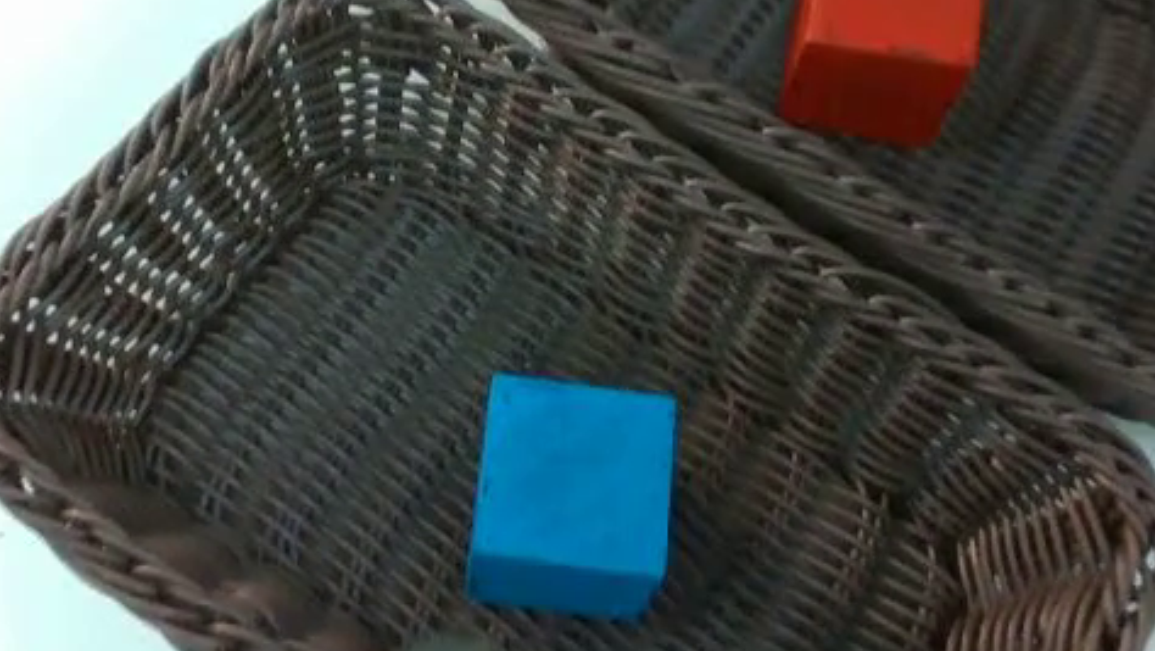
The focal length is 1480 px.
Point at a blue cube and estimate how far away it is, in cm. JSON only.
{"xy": [573, 510], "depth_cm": 37.5}
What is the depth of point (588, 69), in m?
0.427
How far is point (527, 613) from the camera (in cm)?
41.6
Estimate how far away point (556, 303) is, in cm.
45.3
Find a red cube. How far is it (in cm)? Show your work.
Position in the image: (888, 30)
Opposite edges: (799, 8), (979, 42)
Size in the image = √((979 - 799)² + (42 - 8)²) = 183 px
True size ≈ 5.2 cm
Depth = focal length × true size / size in the image = 1480 × 5.2 / 183 = 42.1 cm
